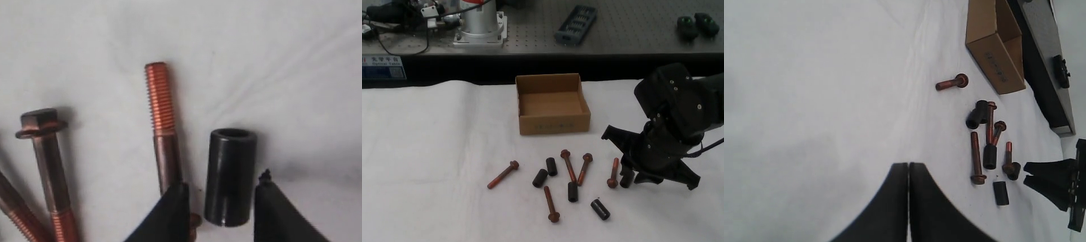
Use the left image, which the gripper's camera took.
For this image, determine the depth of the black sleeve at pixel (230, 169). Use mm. Approx. 137 millimetres
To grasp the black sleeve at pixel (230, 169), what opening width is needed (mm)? Approx. 18 millimetres
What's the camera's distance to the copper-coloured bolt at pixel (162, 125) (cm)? Approx. 14.9 centimetres
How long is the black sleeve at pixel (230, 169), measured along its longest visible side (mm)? Approx. 37 millimetres
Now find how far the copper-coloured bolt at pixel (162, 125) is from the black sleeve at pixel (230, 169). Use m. Approx. 0.034 metres
